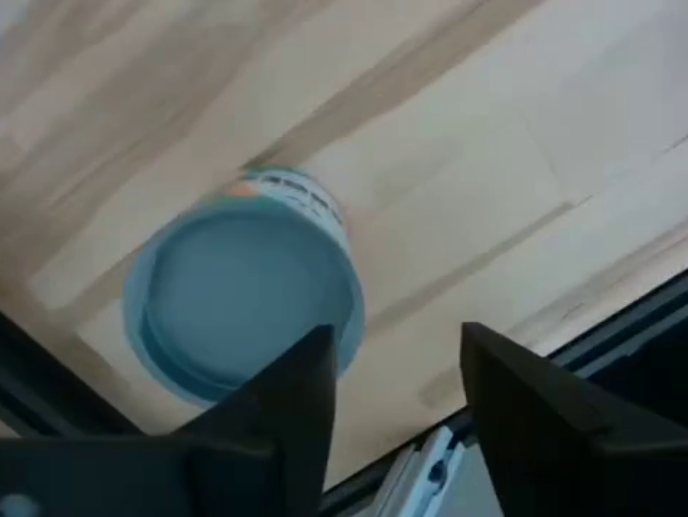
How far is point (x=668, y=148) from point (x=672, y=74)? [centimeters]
2.7

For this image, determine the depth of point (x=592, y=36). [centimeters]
16.4

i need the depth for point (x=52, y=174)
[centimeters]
16.7

